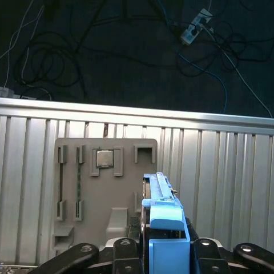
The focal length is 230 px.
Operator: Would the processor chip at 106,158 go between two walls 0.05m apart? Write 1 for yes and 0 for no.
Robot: 1
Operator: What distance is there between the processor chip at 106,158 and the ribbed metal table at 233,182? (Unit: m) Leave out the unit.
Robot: 0.276
